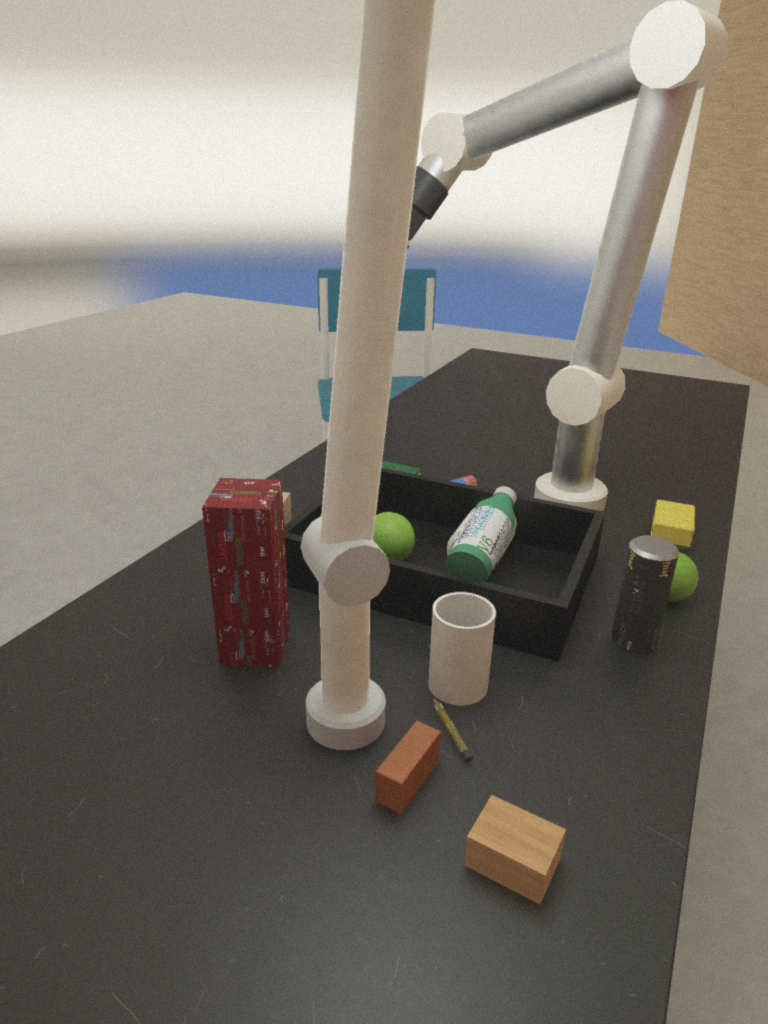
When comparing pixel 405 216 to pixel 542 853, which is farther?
pixel 542 853

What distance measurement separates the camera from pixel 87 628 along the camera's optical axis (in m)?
0.866

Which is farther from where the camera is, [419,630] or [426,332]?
[426,332]

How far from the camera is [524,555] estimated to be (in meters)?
1.033

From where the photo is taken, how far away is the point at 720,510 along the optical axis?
1.179 metres

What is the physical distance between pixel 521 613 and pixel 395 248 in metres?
0.456

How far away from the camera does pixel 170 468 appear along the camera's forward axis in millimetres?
3033

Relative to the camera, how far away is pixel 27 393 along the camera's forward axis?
389.0 centimetres

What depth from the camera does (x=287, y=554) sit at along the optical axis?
3.057ft

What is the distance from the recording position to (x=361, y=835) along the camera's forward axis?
0.613 m

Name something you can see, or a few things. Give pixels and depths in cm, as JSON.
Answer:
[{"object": "box", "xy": [248, 570], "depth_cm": 75.0}, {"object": "can", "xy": [644, 593], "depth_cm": 80.0}]

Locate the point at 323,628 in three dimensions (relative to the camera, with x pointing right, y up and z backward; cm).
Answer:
(-5.6, -10.8, -66.1)

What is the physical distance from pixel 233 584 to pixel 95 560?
1790mm

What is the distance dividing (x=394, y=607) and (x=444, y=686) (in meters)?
0.162

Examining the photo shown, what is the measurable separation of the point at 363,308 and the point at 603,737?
48.5cm

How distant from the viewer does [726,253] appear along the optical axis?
4.573 metres

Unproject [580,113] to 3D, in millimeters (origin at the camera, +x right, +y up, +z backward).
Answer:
(273, 554, -994)

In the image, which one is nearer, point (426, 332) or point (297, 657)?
point (297, 657)
